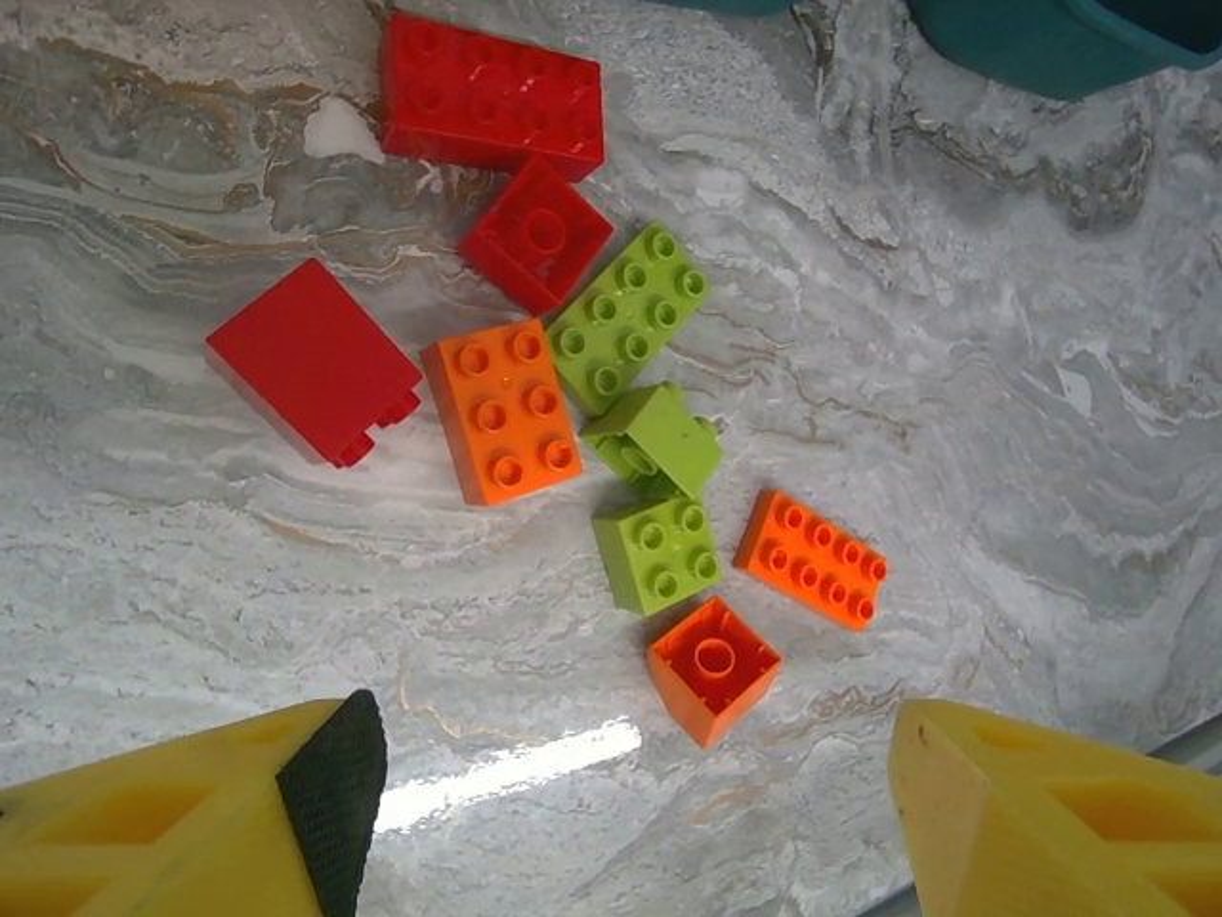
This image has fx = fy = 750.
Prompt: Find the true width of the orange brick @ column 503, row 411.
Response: roughly 3cm

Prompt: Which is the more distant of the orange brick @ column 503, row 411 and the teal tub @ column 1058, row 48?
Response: the teal tub

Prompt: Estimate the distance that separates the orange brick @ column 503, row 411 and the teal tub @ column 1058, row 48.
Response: roughly 29cm

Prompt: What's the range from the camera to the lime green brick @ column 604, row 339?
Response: roughly 24cm

